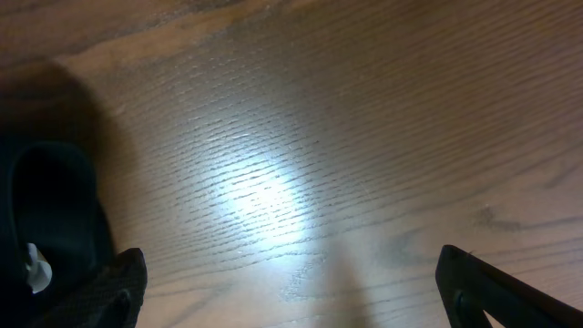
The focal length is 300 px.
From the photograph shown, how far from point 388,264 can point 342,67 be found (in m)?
0.167

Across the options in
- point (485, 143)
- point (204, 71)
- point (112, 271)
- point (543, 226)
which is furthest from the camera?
point (543, 226)

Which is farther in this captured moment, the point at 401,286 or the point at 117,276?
the point at 401,286

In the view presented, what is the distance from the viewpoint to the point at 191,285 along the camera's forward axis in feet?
0.820

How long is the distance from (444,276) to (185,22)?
0.566ft

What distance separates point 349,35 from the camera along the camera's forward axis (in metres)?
0.171

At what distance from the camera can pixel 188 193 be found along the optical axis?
212mm

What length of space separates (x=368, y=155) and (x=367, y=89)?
1.78 inches

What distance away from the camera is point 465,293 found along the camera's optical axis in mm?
79

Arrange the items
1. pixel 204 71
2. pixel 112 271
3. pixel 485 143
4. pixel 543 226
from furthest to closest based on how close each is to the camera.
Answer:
pixel 543 226
pixel 485 143
pixel 204 71
pixel 112 271

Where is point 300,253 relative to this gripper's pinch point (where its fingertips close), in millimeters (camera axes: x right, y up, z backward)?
(9, -39, -145)

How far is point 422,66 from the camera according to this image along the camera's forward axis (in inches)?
7.07

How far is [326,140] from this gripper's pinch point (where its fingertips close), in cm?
11.7

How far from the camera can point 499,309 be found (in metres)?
0.066

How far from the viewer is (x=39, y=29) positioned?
0.537ft

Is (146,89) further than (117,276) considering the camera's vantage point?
Yes

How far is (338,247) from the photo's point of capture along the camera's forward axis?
0.781 ft

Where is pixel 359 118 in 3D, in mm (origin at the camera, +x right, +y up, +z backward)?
(46, 29, -192)

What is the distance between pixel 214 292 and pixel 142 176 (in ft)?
0.392

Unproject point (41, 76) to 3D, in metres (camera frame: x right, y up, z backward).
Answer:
(-0.147, 0.052, -0.174)

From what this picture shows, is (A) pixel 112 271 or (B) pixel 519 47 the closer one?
(A) pixel 112 271

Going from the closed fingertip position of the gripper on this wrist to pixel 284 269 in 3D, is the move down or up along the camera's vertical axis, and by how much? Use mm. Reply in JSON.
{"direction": "down", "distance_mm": 54}

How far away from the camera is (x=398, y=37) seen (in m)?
0.172

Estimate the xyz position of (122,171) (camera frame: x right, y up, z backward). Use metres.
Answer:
(-0.115, -0.006, -0.203)

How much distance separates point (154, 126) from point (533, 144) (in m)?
0.258

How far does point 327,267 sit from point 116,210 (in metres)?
0.170

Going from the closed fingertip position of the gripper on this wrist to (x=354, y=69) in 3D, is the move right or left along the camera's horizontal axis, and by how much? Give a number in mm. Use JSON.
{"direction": "right", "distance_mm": 40}
